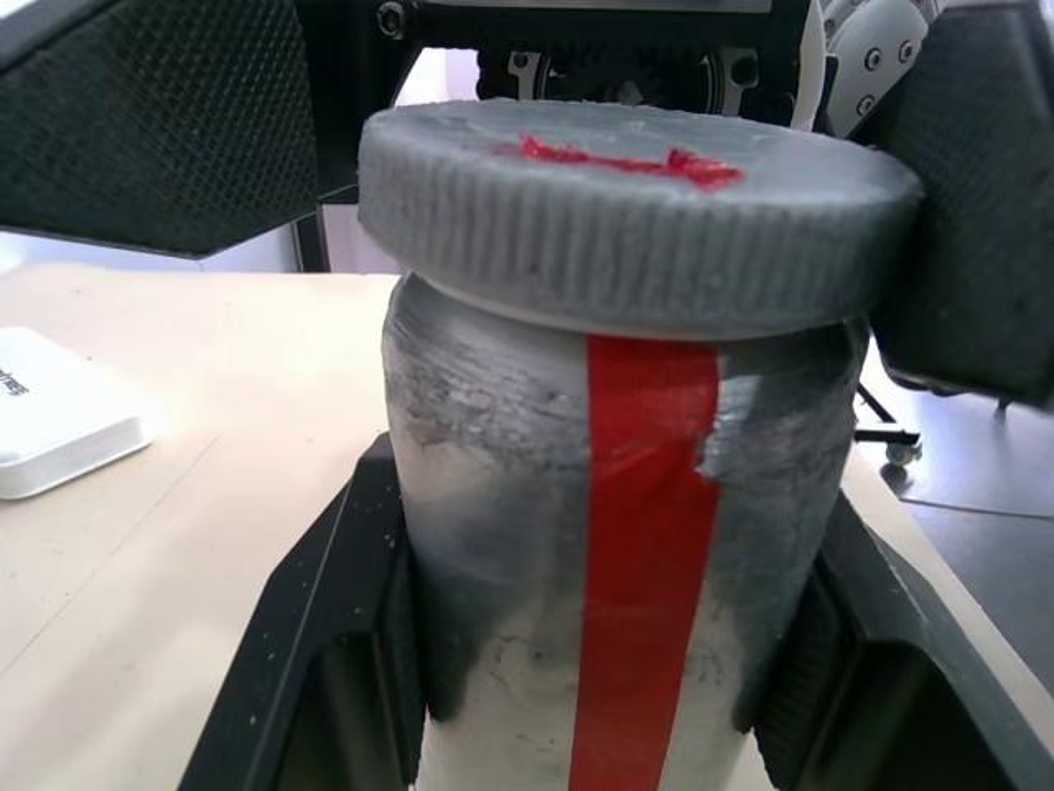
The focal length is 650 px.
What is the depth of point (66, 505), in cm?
34.0
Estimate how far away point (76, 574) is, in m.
0.293
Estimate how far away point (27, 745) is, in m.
0.220
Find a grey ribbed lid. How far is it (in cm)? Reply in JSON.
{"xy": [788, 248], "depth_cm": 5.2}
